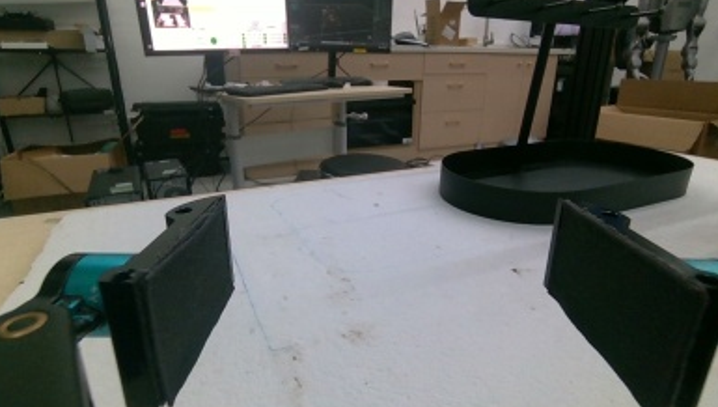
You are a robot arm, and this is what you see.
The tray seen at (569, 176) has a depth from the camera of 21 inches.
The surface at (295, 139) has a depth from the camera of 81 inches.
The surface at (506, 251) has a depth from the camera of 13 inches.
